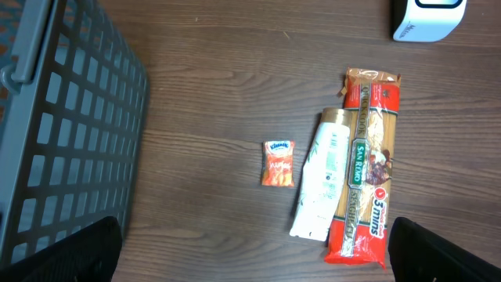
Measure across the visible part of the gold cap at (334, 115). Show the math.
Physical size ≈ 4.6 cm
Edge pixels: (322, 113), (351, 118)
Size in pixels = √((351 - 322)² + (118 - 113)²) = 29 px
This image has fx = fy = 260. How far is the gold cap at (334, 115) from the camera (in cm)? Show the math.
Distance from the camera = focal length × physical size / size in pixels = 260 × 4.6 / 29 = 41.2 cm
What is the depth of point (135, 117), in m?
0.405
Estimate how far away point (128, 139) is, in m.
0.386
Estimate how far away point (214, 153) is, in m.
0.445
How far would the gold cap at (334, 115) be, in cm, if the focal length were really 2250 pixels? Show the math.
Distance from the camera = focal length × physical size / size in pixels = 2250 × 4.6 / 29 = 356.9 cm
